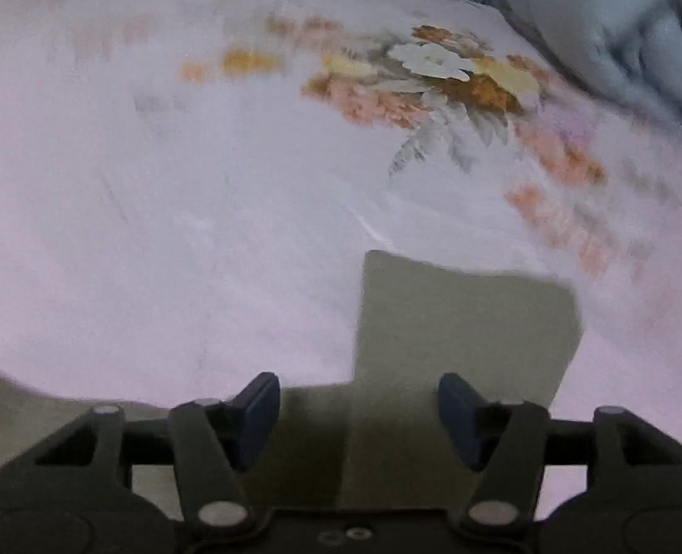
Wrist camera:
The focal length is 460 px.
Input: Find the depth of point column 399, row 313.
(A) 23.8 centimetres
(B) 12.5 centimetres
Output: A
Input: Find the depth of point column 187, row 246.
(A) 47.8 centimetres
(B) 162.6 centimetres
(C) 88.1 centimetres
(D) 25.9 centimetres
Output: D
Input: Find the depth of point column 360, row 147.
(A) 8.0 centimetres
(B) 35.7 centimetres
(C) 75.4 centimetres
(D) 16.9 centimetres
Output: B
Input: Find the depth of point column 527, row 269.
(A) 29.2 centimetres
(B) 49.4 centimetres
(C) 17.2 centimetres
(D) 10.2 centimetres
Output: A
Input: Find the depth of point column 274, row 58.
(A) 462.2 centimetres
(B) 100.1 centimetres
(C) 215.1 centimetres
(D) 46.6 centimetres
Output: D
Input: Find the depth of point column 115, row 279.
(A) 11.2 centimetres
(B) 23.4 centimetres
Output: B
